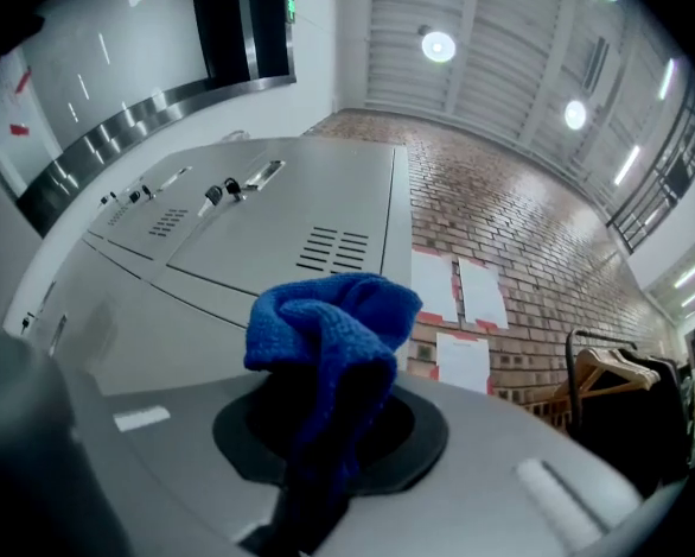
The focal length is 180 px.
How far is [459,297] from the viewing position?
65.2 cm

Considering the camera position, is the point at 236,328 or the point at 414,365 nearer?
the point at 236,328

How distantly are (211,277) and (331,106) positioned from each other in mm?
3680

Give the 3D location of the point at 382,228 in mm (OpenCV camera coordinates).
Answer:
(42, -59, 208)

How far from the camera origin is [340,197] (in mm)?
240

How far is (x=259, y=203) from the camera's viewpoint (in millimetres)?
230

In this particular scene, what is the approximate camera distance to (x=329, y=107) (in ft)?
7.399

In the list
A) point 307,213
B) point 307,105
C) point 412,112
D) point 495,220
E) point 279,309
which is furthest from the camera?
point 412,112

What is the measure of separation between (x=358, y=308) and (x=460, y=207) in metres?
1.242

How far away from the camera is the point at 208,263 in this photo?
171 mm

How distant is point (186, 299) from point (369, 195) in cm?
26.5

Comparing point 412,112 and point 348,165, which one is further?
point 412,112

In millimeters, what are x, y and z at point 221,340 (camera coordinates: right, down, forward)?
(-107, 54, 129)

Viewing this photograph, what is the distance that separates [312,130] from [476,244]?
219.8cm

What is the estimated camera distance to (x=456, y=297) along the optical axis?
25.60 inches

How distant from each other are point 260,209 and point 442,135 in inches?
127.62

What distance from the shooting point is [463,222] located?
0.911m

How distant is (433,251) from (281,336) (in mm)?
829

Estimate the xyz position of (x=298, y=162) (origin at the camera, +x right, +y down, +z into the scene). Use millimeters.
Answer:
(-95, -229, 305)

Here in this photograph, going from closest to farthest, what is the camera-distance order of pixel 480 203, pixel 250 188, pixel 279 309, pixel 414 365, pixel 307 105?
pixel 279 309
pixel 250 188
pixel 414 365
pixel 480 203
pixel 307 105

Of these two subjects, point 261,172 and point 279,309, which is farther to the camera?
point 261,172

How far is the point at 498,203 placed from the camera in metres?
1.108

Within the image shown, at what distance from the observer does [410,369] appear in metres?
0.510
